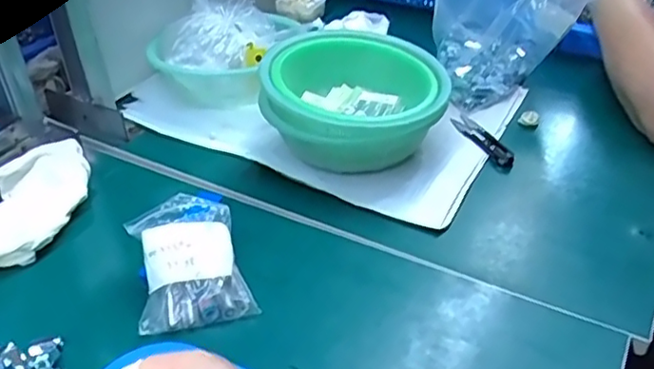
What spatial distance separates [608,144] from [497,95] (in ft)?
0.432

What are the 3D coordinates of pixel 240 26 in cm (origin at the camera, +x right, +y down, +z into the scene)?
(-10.3, -18.9, 73.9)

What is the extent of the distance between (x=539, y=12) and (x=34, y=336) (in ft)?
1.919

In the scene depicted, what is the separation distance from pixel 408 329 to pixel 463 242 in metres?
0.109

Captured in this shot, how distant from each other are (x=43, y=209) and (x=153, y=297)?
0.541 feet

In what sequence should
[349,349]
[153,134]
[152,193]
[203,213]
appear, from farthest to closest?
[153,134]
[152,193]
[203,213]
[349,349]

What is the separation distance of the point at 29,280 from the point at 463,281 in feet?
1.174

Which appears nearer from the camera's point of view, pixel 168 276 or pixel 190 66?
pixel 168 276

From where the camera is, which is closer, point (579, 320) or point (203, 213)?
point (579, 320)

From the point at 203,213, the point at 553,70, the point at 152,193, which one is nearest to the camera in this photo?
the point at 203,213

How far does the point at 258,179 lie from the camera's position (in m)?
0.619

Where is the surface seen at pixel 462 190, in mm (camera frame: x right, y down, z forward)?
(127, 6, 583)

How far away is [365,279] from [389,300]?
0.106ft

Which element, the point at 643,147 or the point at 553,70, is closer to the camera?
the point at 643,147

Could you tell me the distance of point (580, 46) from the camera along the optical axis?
75.6 cm

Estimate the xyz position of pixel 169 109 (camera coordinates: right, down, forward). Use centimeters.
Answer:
(-18.2, -8.6, 71.9)

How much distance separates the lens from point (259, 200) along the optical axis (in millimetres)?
590

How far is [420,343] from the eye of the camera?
0.459 metres

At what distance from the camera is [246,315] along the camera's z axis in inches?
18.76

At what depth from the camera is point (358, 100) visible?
658 mm

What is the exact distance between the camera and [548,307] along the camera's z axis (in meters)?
0.476

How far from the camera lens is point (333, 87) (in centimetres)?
68.8

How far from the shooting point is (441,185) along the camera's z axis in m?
0.585
